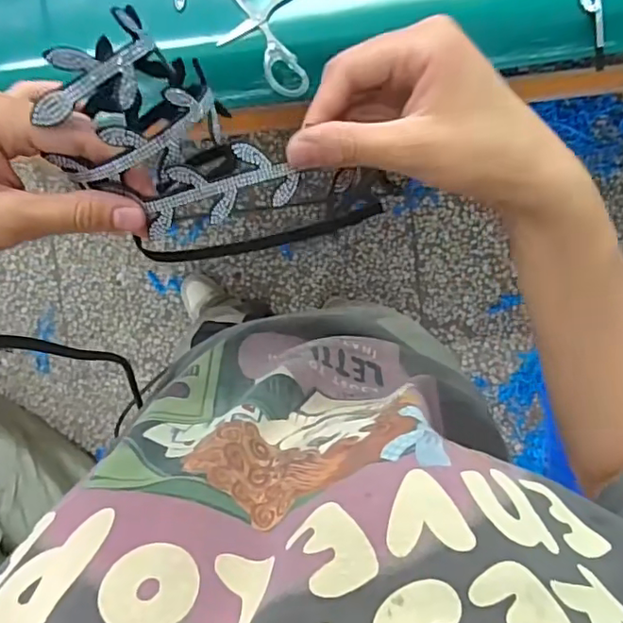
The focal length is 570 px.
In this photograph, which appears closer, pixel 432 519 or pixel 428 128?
pixel 432 519

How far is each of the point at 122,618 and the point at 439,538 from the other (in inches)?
4.23

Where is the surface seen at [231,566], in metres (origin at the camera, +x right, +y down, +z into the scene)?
(-0.029, 0.094, 0.205)

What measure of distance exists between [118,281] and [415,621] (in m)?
1.222

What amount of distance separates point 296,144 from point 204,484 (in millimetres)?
150

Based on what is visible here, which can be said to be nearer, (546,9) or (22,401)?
(546,9)

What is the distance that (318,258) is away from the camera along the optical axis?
4.209ft

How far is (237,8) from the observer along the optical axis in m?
0.544

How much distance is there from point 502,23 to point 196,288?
84.1cm

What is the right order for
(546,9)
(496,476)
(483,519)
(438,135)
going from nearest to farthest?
(483,519) → (496,476) → (438,135) → (546,9)

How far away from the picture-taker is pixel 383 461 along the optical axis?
0.221 m

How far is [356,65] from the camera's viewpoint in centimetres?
25.6

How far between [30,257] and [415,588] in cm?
130.9

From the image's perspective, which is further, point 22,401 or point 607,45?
point 22,401

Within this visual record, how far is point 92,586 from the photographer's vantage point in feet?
0.603

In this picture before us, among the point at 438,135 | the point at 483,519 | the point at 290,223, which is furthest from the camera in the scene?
the point at 290,223

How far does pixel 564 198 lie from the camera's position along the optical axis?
10.28 inches

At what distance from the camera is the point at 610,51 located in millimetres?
559

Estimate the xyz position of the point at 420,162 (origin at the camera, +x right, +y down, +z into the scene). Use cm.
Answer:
(4.7, -6.5, 25.6)

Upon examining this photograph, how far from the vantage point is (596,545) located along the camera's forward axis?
216 millimetres

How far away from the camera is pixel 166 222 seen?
268 millimetres

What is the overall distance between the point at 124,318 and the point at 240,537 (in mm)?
1145

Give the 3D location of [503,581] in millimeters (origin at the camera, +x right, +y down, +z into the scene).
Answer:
(60, 85, 178)
